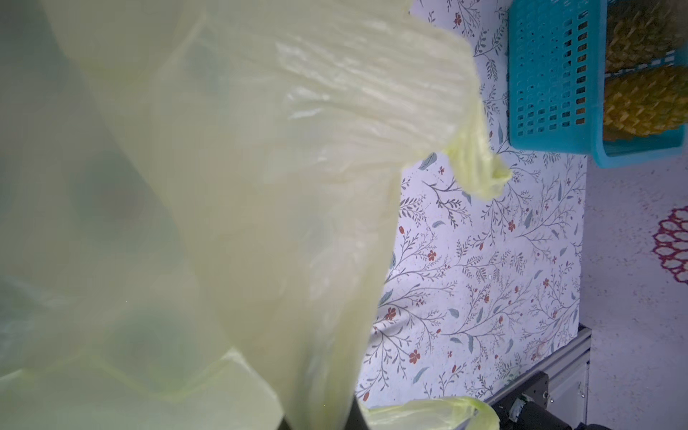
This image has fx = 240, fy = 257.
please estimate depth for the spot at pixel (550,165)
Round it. Looks like 41 cm.
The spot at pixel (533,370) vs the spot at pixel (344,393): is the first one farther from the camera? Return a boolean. true
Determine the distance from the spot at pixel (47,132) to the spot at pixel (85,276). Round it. About 8 cm apart.
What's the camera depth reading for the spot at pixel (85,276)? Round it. 15 cm.
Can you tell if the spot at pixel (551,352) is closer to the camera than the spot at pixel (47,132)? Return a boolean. false
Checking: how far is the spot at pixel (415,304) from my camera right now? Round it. 30 cm.
